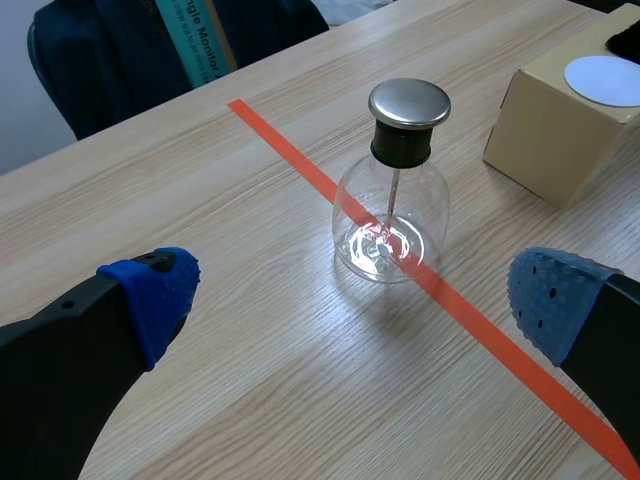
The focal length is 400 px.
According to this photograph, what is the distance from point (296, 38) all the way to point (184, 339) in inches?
22.58

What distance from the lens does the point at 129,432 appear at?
28.1cm

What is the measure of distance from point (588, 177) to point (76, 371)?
391mm

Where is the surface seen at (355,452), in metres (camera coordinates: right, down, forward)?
(0.022, 0.139, 0.265)

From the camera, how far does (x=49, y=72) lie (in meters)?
0.517

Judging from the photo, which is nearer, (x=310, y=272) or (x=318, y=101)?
(x=310, y=272)

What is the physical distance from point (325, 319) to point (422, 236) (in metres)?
0.102

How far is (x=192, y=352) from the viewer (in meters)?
0.313

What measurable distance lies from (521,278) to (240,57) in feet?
1.931

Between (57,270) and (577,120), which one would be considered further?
(57,270)

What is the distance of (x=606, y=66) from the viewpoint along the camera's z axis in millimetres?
325

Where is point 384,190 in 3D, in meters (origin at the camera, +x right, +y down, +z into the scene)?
(0.043, -0.041, 0.277)

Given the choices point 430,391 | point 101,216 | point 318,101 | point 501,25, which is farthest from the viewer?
point 501,25

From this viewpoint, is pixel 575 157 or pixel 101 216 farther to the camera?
pixel 101 216

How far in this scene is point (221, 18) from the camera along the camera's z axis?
0.544m

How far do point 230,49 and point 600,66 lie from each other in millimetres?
464

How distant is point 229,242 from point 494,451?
0.272m

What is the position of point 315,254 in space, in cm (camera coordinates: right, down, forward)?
(-0.7, 0.6, 35.9)

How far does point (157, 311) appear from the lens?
0.093 m

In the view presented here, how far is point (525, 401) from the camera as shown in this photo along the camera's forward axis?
0.277m

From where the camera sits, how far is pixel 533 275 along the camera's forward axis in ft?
0.312

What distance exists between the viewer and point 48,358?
6.5 cm

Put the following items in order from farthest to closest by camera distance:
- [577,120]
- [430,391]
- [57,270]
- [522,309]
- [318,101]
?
[318,101] → [57,270] → [577,120] → [430,391] → [522,309]
